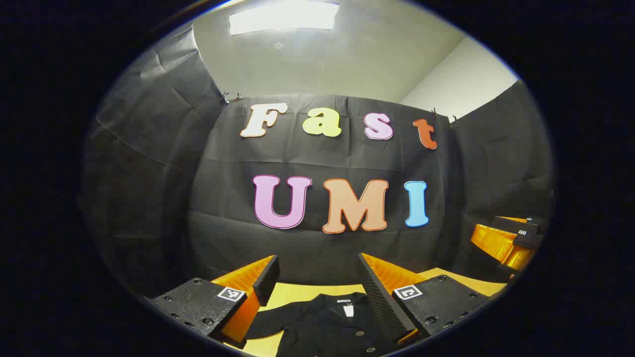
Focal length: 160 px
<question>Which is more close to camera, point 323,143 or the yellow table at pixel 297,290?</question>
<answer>The yellow table at pixel 297,290</answer>
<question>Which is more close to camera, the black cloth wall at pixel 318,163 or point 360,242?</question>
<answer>Point 360,242</answer>
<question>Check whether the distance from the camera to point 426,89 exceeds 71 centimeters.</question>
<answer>Yep</answer>
